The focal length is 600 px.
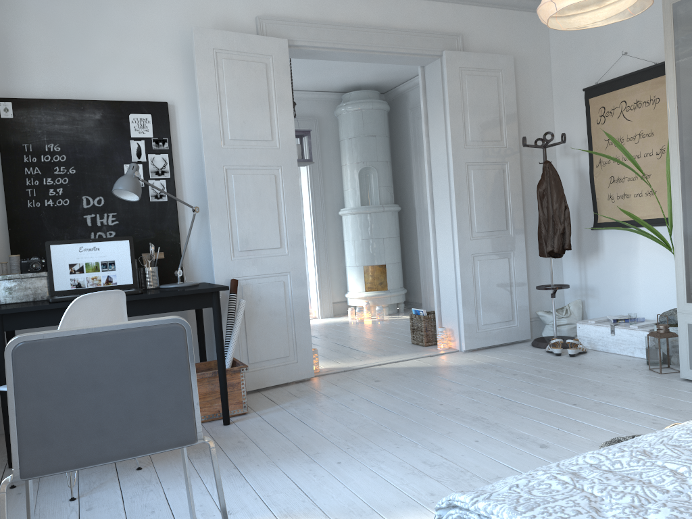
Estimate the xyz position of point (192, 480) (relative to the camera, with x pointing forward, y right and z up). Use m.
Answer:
(2.51, -0.64, -0.88)

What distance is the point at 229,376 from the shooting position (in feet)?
11.2

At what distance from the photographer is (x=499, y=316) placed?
4841 mm

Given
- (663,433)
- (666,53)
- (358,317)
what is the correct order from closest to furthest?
(663,433) < (666,53) < (358,317)

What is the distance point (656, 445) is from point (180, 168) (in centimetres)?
343

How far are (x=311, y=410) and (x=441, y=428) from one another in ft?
2.71

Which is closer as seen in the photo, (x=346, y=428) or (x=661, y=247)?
(x=346, y=428)

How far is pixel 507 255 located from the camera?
4879mm

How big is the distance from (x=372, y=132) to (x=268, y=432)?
485 cm

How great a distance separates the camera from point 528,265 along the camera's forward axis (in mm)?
5070

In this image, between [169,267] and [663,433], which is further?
[169,267]

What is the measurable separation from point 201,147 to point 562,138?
2.77 metres

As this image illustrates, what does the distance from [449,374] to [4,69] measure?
3298 mm

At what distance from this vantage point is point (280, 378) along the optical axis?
4.04 metres

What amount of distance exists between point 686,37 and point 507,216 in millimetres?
2781

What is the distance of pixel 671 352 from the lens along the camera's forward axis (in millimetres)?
3633

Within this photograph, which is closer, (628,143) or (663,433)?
(663,433)

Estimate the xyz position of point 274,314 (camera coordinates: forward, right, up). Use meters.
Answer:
(4.02, -0.48, -0.30)

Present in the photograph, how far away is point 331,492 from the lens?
229 centimetres

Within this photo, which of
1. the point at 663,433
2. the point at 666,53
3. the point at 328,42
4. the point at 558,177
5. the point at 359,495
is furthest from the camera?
the point at 558,177

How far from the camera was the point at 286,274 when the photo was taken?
13.4 feet

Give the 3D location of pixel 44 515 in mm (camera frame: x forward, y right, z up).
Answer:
(2276, -1146, -932)

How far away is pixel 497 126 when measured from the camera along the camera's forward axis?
481 centimetres
